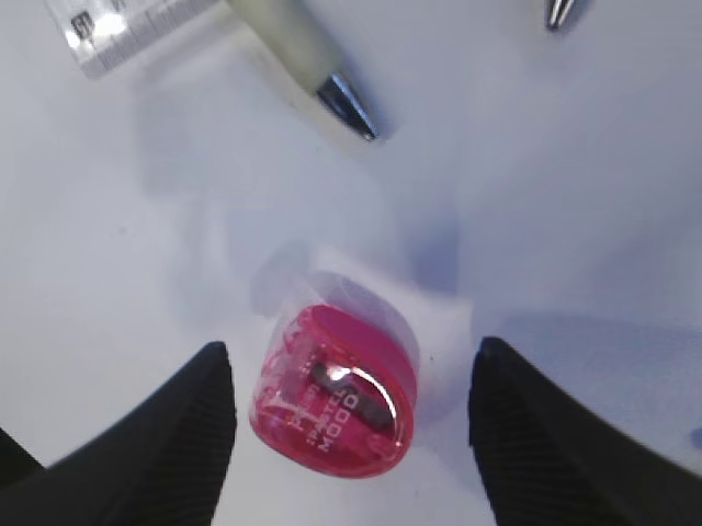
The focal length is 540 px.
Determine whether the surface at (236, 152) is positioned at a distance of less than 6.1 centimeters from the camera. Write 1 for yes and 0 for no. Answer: 0
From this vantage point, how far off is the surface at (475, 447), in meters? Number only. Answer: 0.115
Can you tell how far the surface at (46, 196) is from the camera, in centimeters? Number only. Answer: 14.9
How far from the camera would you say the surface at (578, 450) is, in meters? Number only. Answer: 0.075
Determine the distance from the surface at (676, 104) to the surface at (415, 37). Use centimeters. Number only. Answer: 5.7
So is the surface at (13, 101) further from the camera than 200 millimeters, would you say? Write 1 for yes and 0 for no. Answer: 0
